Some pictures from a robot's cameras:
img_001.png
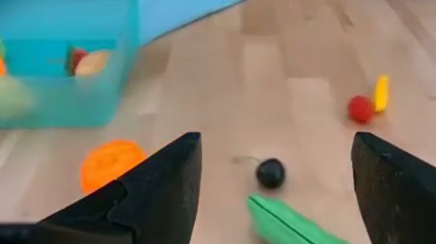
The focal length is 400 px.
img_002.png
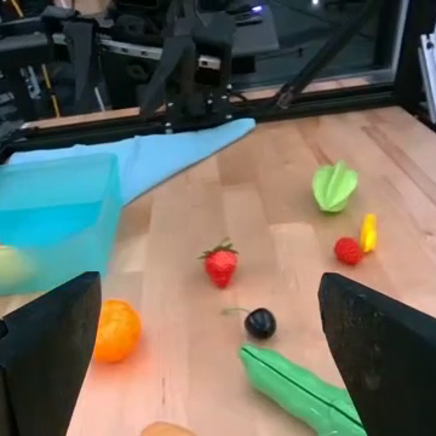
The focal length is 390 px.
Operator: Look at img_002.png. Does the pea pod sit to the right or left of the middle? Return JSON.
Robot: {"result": "right"}
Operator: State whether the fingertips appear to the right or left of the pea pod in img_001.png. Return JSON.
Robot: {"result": "left"}
